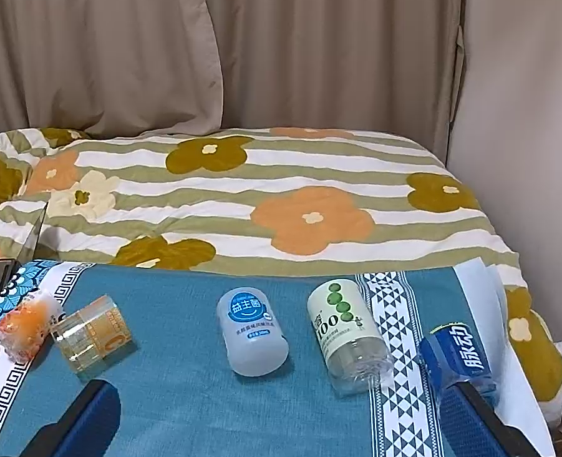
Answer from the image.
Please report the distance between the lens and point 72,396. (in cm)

33.4 centimetres

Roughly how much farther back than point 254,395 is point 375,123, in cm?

114.1 centimetres

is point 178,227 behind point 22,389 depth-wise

Yes

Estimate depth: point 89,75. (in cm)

135.3 centimetres

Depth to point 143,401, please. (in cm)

33.8 centimetres

